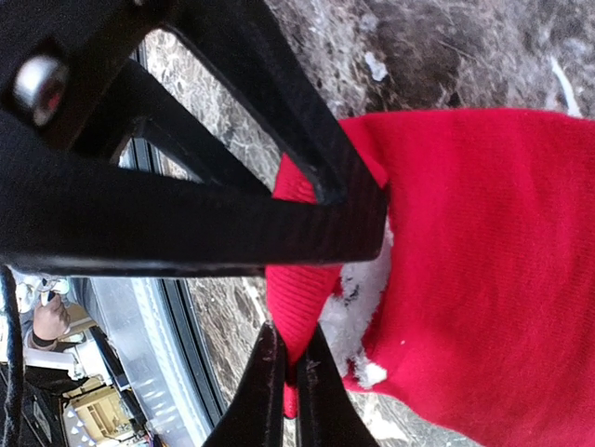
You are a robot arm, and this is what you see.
Of the surface at (x=461, y=149) and the surface at (x=219, y=361), the one in front from the camera's view is the surface at (x=461, y=149).
Seen from the camera, the surface at (x=149, y=38) lies further off than the red sock @ (x=483, y=262) by about 9.0 centimeters.
From the viewpoint of this photo, the surface at (x=343, y=280) is 8.7 centimeters away.
From where the picture was taken, the surface at (x=400, y=244) is about 7.7 centimeters away.
The surface at (x=149, y=38) and the red sock @ (x=483, y=262) are 19.4 centimeters apart.
The distance separating the surface at (x=219, y=361) and the surface at (x=284, y=351) is roughly 12.6 centimeters.
The camera is separated from the surface at (x=284, y=351) by 6.8 centimeters.
The surface at (x=363, y=107) has a depth from the camera of 7.4 centimeters.
